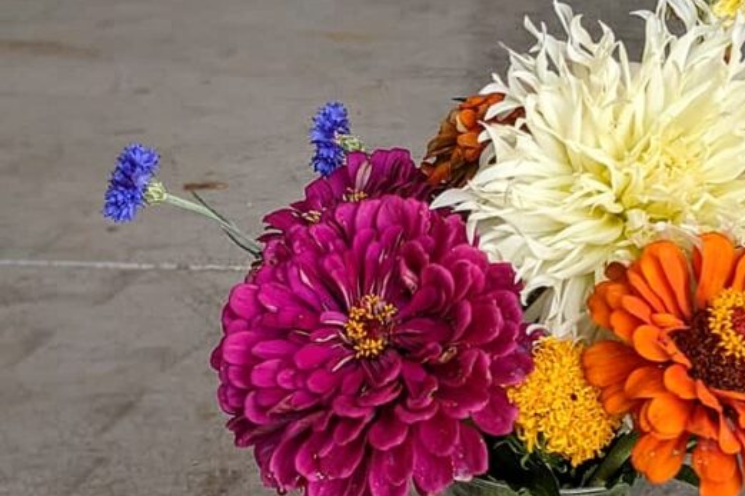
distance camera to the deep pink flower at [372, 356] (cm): 67.5
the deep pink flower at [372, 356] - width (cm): 9.6
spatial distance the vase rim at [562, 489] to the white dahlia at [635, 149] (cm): 13.0
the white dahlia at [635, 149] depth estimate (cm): 68.4
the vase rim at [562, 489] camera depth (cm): 75.1
